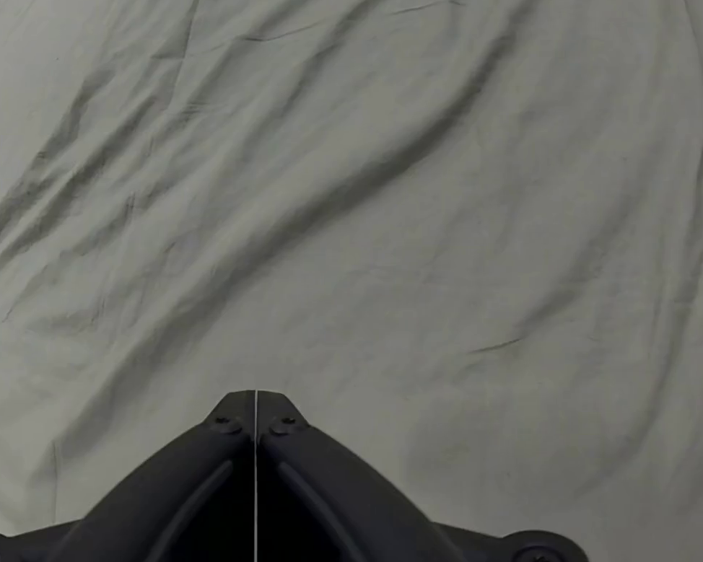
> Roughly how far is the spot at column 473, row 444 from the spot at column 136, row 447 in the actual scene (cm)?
16.2 centimetres
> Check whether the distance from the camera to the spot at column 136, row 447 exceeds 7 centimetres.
Yes
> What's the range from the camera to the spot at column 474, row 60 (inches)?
8.0 inches
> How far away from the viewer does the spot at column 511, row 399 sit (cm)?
15.8 centimetres
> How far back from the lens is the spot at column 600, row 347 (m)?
0.155 metres
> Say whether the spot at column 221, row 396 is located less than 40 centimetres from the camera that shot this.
Yes
